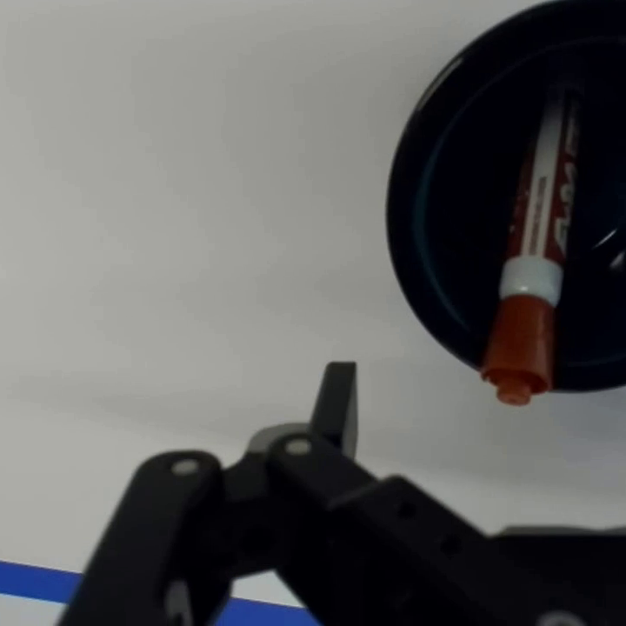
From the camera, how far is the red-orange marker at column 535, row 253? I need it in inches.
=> Close to 7.0 inches.
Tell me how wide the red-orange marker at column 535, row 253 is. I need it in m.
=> Just about 0.017 metres.
